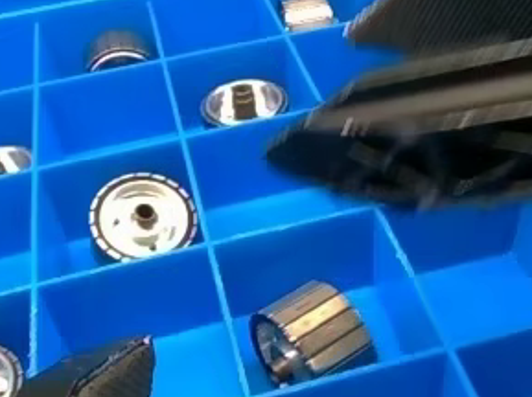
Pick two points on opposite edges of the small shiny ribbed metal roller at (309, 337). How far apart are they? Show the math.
Physical size ≈ 3.4 cm
Opposite edges: (262, 361), (358, 313)
Size in the image = √((358 − 262)² + (361 − 313)²) = 107 px
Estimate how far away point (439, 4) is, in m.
0.185
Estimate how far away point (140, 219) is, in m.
0.245
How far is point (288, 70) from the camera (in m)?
0.310
